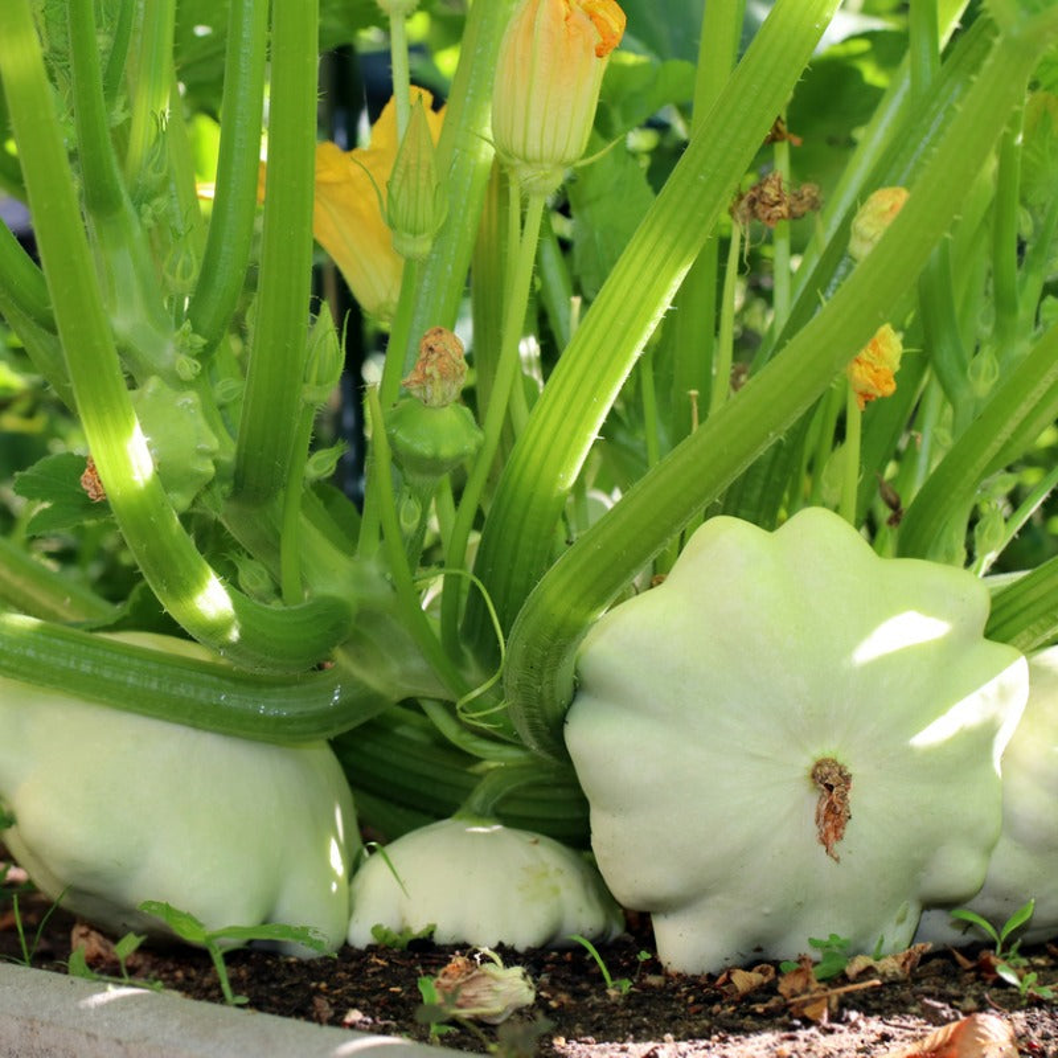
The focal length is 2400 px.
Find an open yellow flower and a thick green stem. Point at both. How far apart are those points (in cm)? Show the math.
Open yellow flower: pixel (363, 209), depth ≈ 102.5 cm
Thick green stem: pixel (749, 413), depth ≈ 84.1 cm
Offset in the image plane ≈ 17.6 cm
Depth offset = 102.5 − 84.1 = 18.4 cm
Straight-line distance = √(offset in the image plane² + depth offset²) = √(17.6² + 18.4²) = 25.5 cm
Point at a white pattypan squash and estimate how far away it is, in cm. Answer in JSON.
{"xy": [792, 742], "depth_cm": 91.7}
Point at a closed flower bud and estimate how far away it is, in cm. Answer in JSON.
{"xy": [415, 191], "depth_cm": 91.2}
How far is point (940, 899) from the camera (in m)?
0.96
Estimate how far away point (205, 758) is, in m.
0.98
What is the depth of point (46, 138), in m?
0.81
